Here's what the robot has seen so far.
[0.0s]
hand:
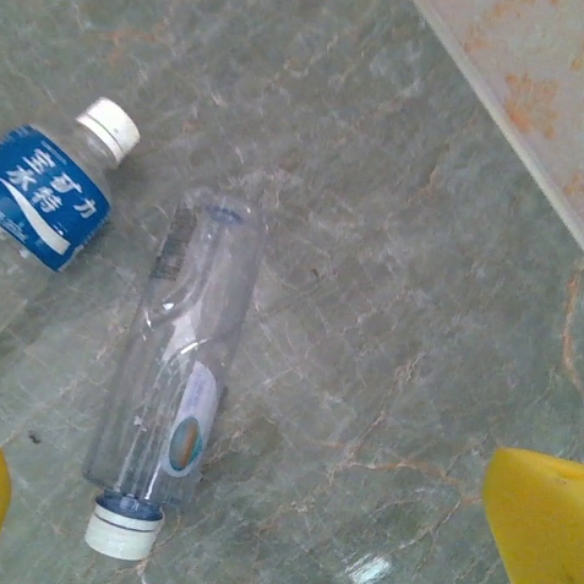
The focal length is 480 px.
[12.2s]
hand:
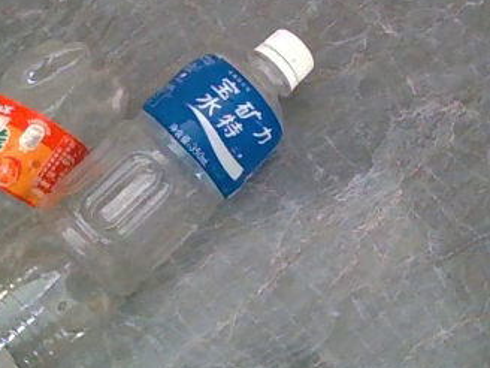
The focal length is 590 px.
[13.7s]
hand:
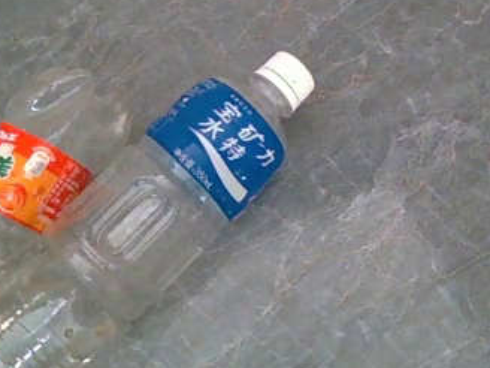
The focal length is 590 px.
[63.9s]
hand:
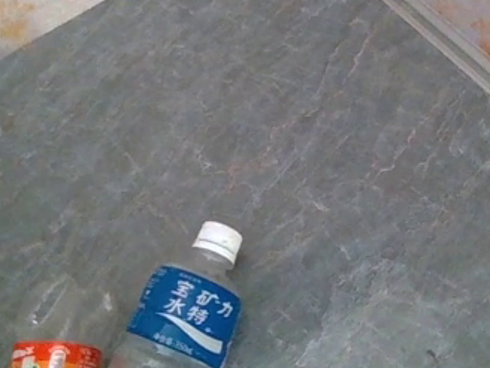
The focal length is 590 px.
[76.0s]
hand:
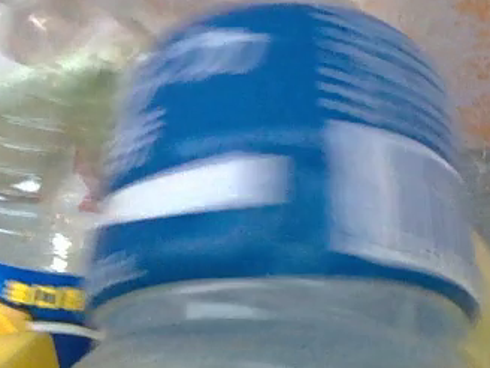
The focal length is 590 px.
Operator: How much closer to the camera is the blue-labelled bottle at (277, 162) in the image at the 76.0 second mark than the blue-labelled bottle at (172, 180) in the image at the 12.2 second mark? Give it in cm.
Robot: 19
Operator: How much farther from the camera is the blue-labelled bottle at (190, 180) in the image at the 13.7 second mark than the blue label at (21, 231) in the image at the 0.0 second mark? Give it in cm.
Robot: 6
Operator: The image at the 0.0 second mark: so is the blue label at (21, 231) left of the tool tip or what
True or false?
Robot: true
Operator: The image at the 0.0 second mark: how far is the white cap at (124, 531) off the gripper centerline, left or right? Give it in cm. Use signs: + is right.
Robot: -6
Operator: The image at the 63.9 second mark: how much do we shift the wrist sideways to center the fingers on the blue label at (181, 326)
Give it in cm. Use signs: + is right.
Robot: -6
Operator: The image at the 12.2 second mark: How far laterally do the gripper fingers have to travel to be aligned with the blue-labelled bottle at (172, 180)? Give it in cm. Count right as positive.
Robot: -5
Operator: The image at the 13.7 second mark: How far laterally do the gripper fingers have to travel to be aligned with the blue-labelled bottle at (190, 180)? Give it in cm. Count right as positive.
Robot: -5
